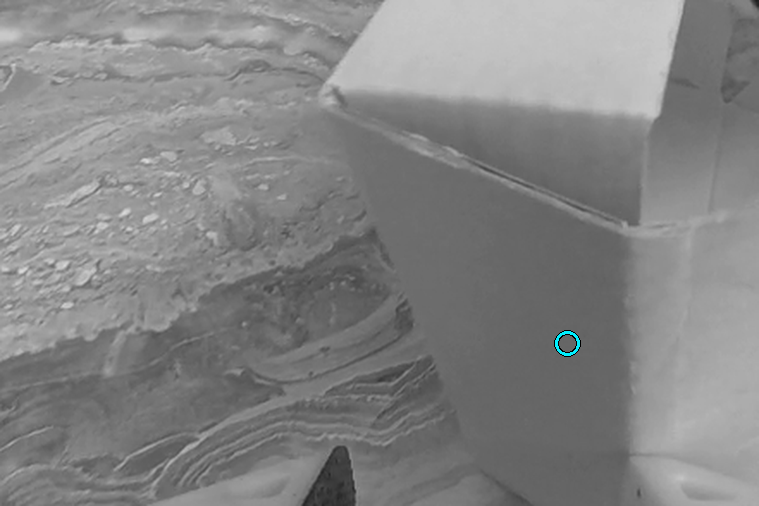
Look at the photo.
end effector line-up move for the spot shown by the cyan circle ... 0.011 m to the right, 0.024 m up
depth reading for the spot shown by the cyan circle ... 0.084 m
